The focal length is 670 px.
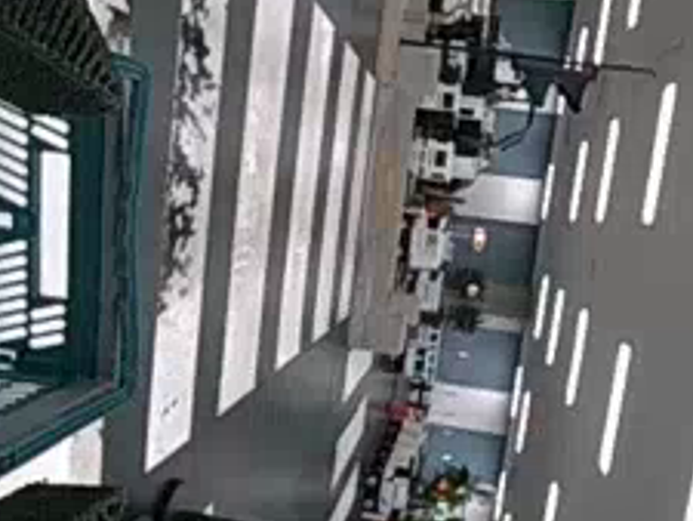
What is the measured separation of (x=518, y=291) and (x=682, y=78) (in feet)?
29.09

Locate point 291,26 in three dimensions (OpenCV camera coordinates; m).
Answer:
(-0.286, -1.227, 3.589)

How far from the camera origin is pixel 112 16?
1.98 m

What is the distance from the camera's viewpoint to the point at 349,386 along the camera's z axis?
7266 millimetres

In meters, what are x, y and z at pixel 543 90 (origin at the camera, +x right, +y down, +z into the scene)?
(1.848, -1.581, 6.270)

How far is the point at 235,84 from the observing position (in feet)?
9.66

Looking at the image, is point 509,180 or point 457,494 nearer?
point 457,494

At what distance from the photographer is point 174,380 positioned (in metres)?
2.70

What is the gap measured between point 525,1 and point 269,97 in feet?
41.56

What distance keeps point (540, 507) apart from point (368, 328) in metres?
4.44

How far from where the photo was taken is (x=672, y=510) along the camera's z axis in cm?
433.1

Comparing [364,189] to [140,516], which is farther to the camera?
[364,189]

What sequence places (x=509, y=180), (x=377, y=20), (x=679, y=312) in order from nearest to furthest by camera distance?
(x=679, y=312), (x=377, y=20), (x=509, y=180)

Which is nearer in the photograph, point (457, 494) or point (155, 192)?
point (155, 192)

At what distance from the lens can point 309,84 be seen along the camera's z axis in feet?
13.42

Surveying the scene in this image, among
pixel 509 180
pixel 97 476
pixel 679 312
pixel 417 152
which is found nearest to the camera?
pixel 97 476

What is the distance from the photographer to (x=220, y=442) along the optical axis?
3.36 m

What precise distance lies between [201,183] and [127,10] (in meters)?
0.81

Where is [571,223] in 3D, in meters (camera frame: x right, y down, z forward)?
(3.612, -0.589, 10.634)

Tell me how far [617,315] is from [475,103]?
4279 mm

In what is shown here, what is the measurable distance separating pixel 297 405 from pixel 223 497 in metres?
1.48

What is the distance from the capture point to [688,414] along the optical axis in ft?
14.21

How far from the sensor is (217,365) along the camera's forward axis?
3.15 meters
